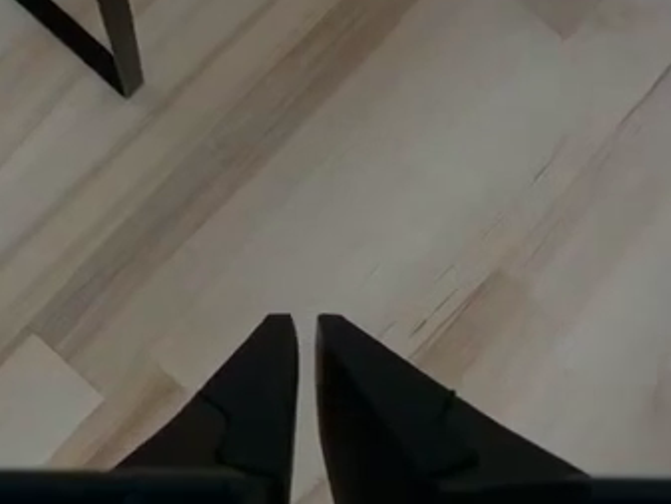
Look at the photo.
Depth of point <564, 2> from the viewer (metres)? 0.331 metres.
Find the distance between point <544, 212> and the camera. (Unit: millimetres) Its depth is about 320 millimetres.
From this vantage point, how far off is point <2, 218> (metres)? Maybe 0.262 metres.
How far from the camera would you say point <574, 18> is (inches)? I'd estimate 13.0 inches.
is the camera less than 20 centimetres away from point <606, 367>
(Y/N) N.
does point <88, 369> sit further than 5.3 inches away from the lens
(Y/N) Y.
